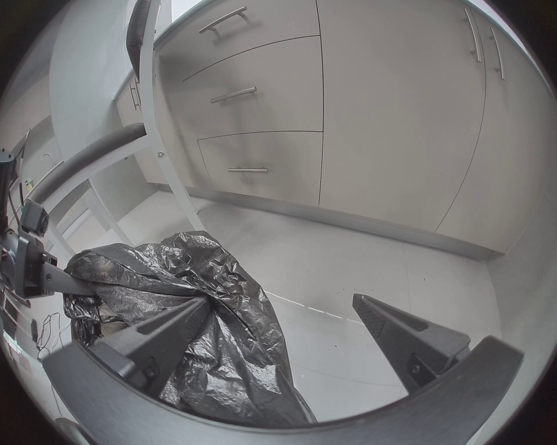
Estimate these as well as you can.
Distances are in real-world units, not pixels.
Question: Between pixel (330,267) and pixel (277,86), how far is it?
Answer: 0.497 m

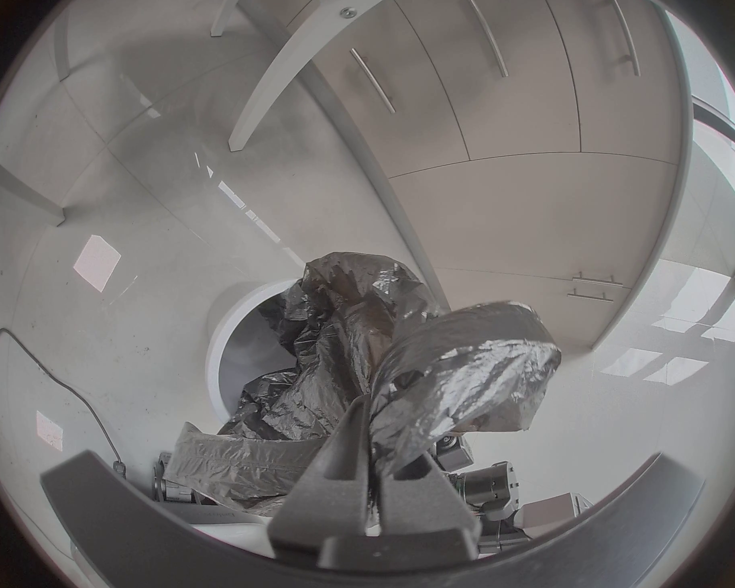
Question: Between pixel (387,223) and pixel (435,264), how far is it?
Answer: 0.231 m

